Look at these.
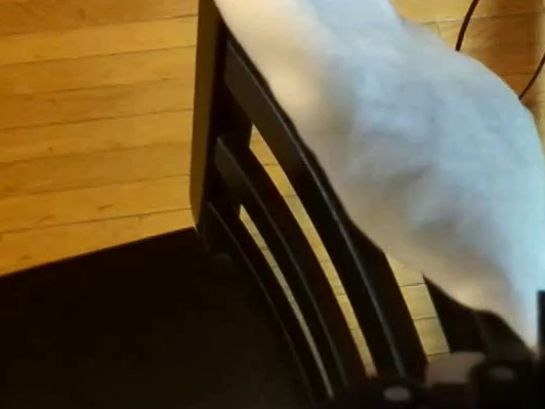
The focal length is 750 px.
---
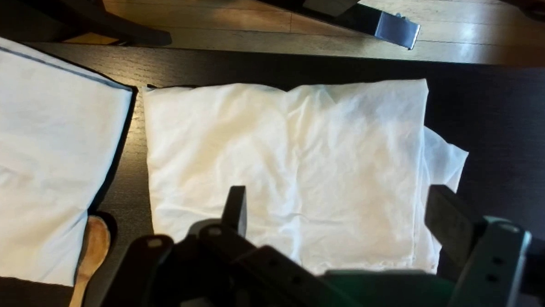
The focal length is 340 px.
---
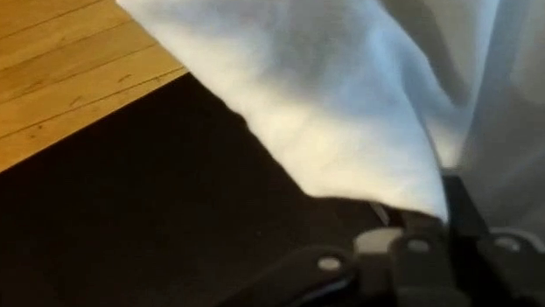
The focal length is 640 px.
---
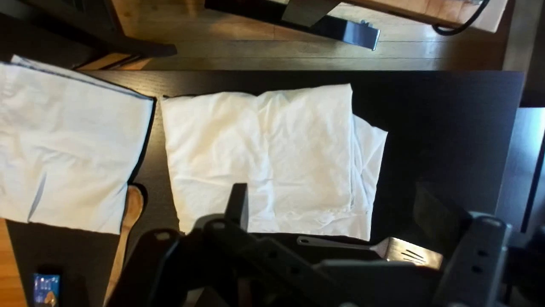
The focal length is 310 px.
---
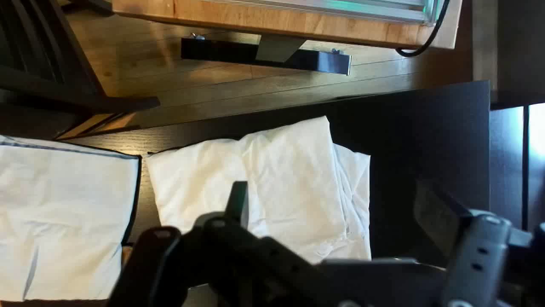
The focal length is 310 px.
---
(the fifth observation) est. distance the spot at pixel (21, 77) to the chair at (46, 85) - 0.077 metres.
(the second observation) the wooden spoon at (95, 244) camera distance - 0.416 metres.
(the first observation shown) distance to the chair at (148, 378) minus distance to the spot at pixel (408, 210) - 0.673 metres.
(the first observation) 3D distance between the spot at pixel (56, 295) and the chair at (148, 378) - 0.142 metres.
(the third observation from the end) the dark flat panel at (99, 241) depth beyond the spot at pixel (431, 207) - 0.586 metres.
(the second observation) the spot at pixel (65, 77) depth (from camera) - 0.369 metres.
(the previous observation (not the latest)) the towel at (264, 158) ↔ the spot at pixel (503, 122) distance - 0.453 metres.
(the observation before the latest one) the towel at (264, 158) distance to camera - 0.555 metres.
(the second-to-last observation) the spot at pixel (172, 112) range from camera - 0.524 metres.
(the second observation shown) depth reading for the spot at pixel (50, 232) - 0.394 metres.
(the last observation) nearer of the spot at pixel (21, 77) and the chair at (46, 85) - The spot at pixel (21, 77).
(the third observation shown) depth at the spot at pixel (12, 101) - 1.278 metres.
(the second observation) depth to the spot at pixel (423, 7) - 1.146 metres.
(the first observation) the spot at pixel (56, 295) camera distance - 0.875 metres.
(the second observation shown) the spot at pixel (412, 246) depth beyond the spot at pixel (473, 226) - 0.300 metres.
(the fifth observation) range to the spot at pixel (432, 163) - 0.604 metres.
